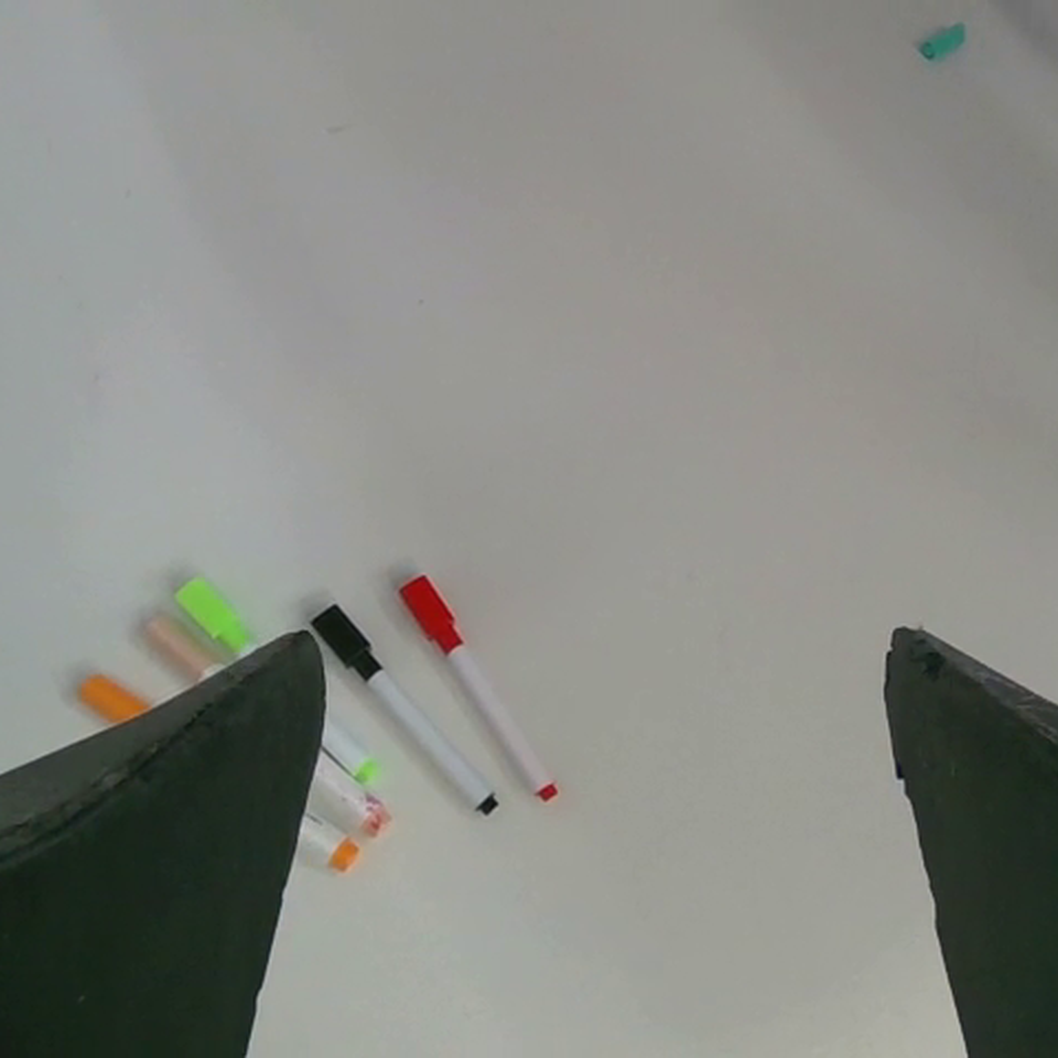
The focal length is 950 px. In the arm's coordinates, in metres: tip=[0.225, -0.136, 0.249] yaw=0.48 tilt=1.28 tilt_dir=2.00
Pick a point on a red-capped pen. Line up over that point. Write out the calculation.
Red-capped pen: pixel (419, 594)
Going straight down, the gripper lands at: (512, 815)
Error right in the image ≈ -0.042 m
Error up in the image ≈ 0.086 m
Image right, in the arm's axes = (cos(yaw), sin(yaw)) = (cos(0.48), sin(0.48)) = (0.887, 0.462)
Image up, in the arm's axes = (-sin(yaw), cos(yaw)) = (-0.462, 0.887)
Move = error right × image right + error up × image up = -0.042 × (0.887, 0.462) + 0.086 × (-0.462, 0.887) = (-0.077, 0.057) m
Target = tip + move = (0.225, -0.136) + (-0.077, 0.057) = (0.148, -0.079) m
Length of the move = √((-0.077)² + 0.057²) = 0.096 m
Lined up before the move (within 0.02 m)? 0.096 ≥ 0.02, so no
